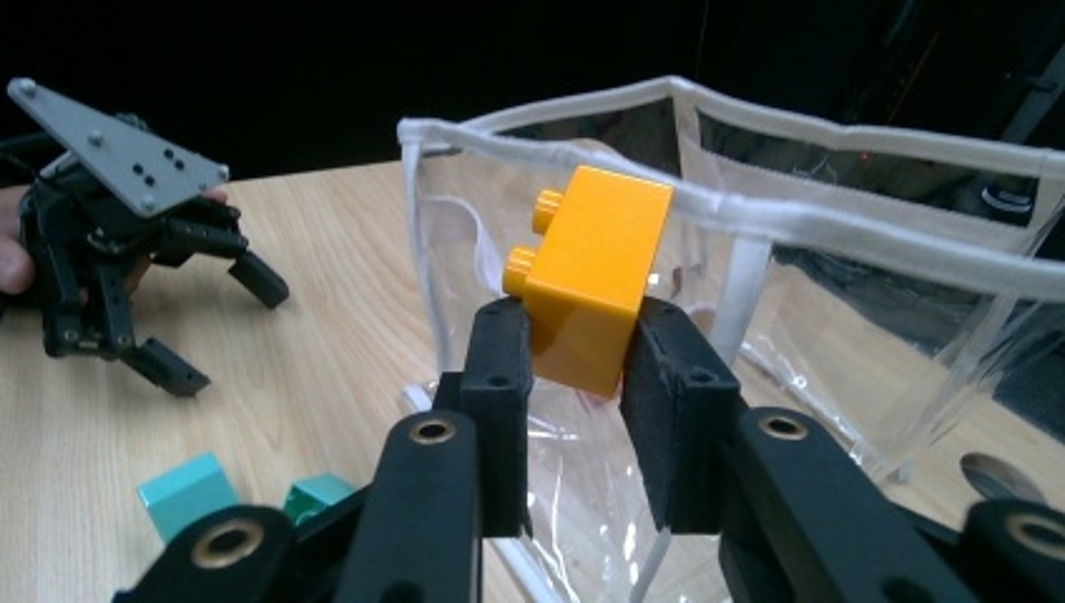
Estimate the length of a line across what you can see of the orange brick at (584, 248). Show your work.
Physical span: about 5.0 cm
Endpoints: (549, 378), (605, 172)
Apparent span = sqrt((605 - 549)^2 + (378 - 172)^2) = 213 px
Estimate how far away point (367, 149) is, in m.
1.478
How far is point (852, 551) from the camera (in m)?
0.049
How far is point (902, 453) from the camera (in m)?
0.357
